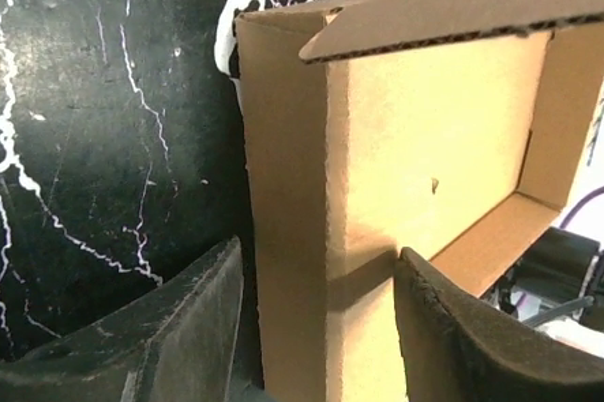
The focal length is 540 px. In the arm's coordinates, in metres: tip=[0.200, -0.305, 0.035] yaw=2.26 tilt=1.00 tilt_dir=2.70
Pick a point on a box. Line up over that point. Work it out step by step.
Box: at (393, 116)
Going straight down, the gripper lands at: (315, 256)
Gap right in the image ≈ 0.018 m
Gap up in the image ≈ 0.039 m
Image right, in the arm's axes = (cos(yaw), sin(yaw)) = (cos(2.26), sin(2.26)) = (-0.636, 0.772)
Image up, in the arm's axes = (-sin(yaw), cos(yaw)) = (-0.772, -0.636)
Move = gap right × image right + gap up × image up = 0.018 × (-0.636, 0.772) + 0.039 × (-0.772, -0.636) = (-0.042, -0.011) m
Target = tip + move = (0.200, -0.305) + (-0.042, -0.011) = (0.158, -0.316) m
Length of the move = √((-0.042)² + (-0.011)²) = 0.043 m
Lined up before moving (within 0.02 m)? 0.043 ≥ 0.02, so no
